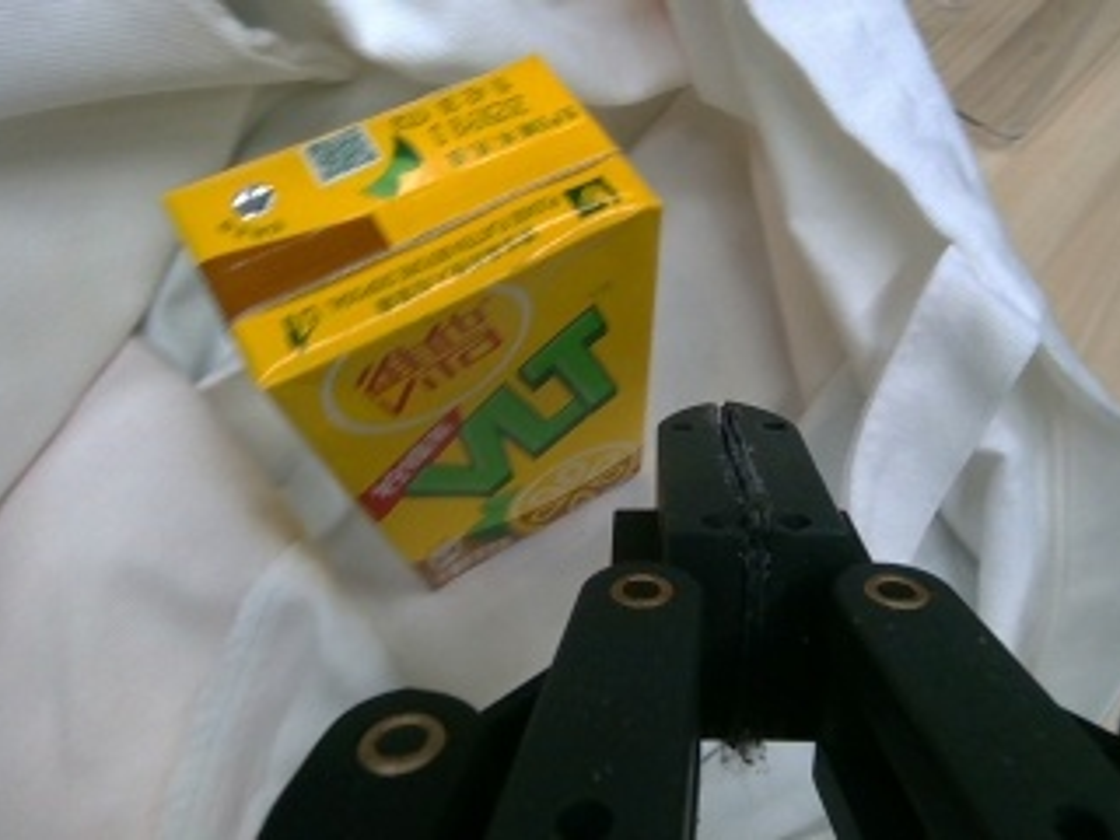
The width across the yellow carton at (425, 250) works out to 6.1 cm.
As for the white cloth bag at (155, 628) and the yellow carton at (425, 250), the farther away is the white cloth bag.
